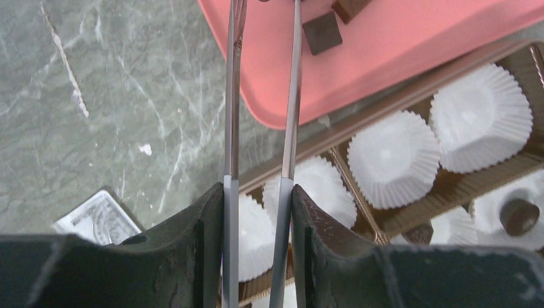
Q1. Determine the physical width of the dark square chocolate near (322, 31).
A1. 2.6 centimeters

Q2. what is distance of the dark square chocolate near (322, 31) to the camera
A2. 22.3 centimeters

Q3. i need the depth for the tray near (405, 35)
A3. 23.6 centimeters

